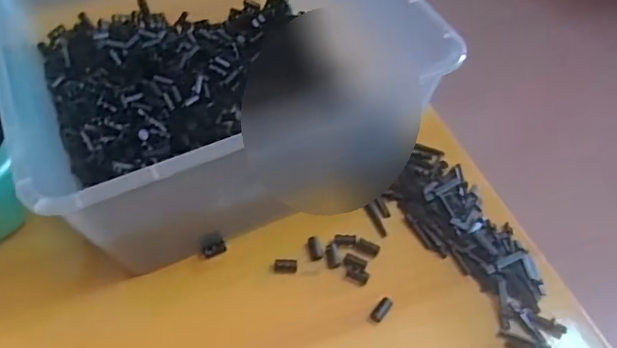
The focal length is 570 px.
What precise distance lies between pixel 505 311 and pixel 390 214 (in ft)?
0.384

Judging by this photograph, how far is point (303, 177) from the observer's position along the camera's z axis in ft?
1.445

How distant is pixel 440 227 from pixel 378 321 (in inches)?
3.78

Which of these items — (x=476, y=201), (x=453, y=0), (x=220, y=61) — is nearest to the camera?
(x=476, y=201)

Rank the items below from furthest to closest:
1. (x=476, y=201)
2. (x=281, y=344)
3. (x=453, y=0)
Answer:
(x=453, y=0) > (x=476, y=201) > (x=281, y=344)

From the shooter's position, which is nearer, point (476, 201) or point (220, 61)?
point (476, 201)

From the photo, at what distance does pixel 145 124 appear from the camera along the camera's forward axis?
0.493 metres

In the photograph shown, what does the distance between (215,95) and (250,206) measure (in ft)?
0.474

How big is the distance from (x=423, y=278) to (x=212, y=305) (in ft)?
0.535

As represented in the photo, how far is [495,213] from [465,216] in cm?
2.7

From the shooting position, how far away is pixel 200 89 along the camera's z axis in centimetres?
53.4

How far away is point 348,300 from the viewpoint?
0.433 m

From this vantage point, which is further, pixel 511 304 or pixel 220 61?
pixel 220 61

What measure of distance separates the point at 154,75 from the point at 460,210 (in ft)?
0.979

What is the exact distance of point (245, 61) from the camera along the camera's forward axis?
1.852 feet

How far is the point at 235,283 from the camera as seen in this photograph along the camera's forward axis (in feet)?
1.434

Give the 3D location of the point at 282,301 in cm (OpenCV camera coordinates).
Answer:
(-2.0, 9.7, 43.2)

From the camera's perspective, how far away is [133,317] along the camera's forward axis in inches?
16.42

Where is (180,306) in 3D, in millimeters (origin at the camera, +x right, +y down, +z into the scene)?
(-95, 99, 423)

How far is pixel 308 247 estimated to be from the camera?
0.453 metres

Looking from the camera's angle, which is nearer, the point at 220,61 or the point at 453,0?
the point at 220,61

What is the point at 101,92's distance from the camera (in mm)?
491

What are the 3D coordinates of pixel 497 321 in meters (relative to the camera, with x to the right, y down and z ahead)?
(0.140, 0.109, 0.421)
